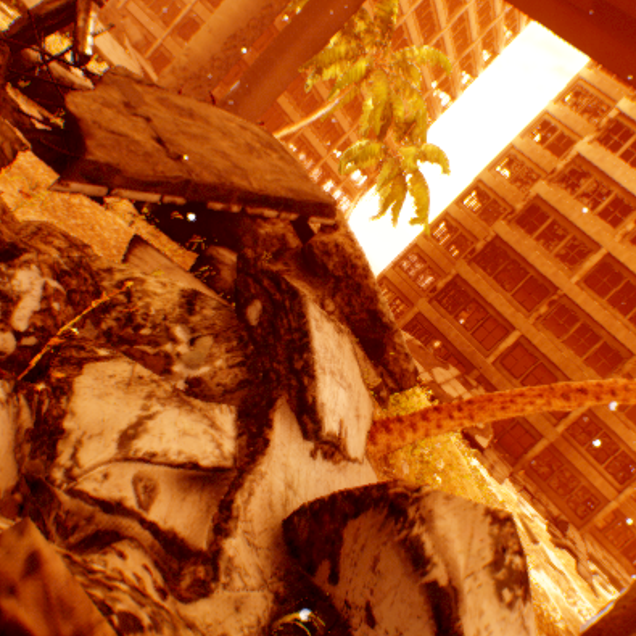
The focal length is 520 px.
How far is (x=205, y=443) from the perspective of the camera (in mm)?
2988

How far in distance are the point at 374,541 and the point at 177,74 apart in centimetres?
2116

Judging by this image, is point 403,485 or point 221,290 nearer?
point 403,485

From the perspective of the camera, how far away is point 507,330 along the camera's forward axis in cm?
2687

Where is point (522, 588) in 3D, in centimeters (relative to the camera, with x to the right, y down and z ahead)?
(110, 144, 260)

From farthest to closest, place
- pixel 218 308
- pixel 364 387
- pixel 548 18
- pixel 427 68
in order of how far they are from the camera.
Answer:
pixel 427 68 → pixel 548 18 → pixel 364 387 → pixel 218 308

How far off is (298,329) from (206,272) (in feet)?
11.4

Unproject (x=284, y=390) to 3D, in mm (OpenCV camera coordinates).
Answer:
(-234, 548, 3871)

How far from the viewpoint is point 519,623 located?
8.28ft

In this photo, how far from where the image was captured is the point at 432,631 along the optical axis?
2.48m

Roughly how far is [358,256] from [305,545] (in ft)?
19.8

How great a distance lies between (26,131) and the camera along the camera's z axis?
6370 mm

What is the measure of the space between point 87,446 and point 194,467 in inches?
21.4

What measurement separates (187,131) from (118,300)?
141 inches

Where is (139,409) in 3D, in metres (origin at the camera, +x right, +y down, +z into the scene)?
(-0.97, 0.51, 2.94)

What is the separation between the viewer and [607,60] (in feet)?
69.8

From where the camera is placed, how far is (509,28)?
5160 cm

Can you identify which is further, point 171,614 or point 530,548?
point 530,548

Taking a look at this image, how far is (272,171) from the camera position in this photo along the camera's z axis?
734cm

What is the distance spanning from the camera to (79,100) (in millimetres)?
5877

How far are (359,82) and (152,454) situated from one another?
79.0 ft

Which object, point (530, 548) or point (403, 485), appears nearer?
point (403, 485)

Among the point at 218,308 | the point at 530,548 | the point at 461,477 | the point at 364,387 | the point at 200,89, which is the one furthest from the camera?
the point at 200,89
